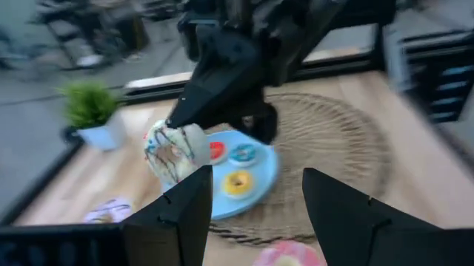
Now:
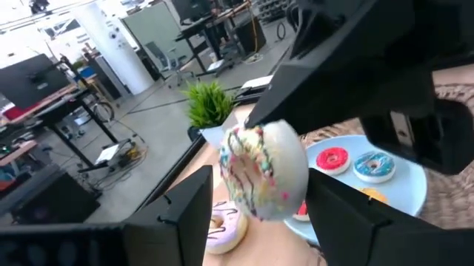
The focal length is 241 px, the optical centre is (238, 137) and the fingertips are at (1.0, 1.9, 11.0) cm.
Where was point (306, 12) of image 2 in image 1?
[204, 45]
